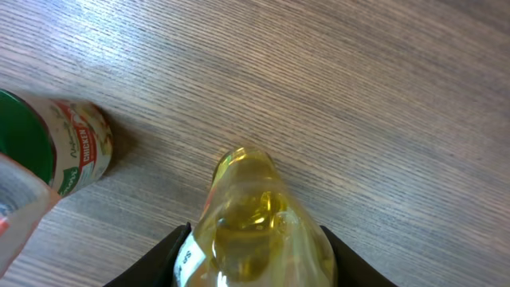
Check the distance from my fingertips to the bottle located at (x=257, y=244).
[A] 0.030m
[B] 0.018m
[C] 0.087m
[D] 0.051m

[A] 0.030m

